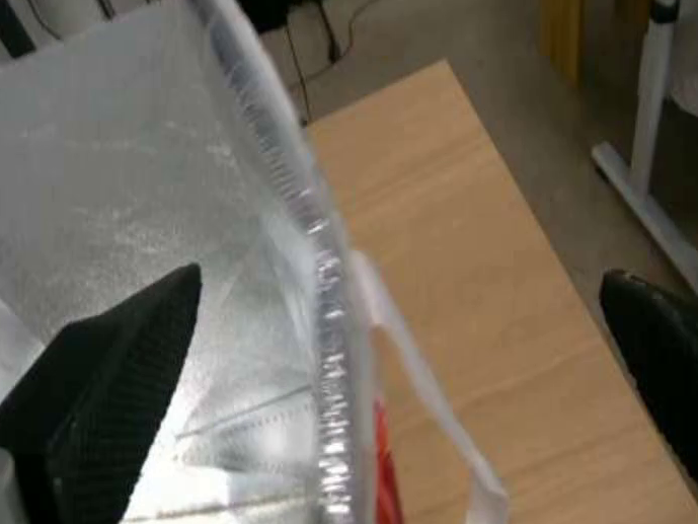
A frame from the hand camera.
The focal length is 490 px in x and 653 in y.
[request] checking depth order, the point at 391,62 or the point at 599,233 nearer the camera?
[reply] The point at 599,233.
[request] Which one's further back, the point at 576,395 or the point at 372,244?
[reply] The point at 372,244.
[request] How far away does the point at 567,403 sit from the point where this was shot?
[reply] Around 0.347 metres.
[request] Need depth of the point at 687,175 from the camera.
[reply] Around 1.334 metres.
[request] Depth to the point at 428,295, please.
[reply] Around 0.437 metres.
